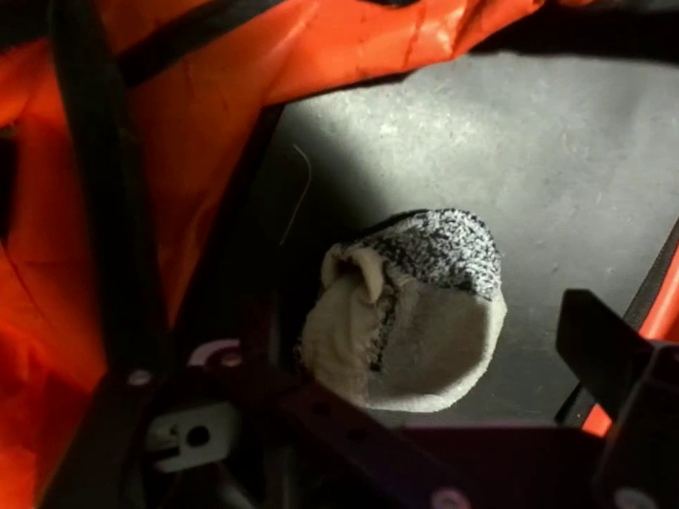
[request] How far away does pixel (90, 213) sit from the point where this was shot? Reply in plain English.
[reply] 6.4 inches.
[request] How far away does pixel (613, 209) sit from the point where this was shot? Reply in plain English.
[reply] 10.4 inches.
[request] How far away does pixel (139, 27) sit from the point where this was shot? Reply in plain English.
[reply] 7.4 inches.
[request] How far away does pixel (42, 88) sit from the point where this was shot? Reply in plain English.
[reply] 6.7 inches.
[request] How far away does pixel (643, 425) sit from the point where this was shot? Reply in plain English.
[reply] 3.5 inches.
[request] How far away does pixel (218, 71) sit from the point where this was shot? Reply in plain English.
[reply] 7.8 inches.
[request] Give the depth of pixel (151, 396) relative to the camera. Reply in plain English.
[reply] Depth: 3.9 inches.
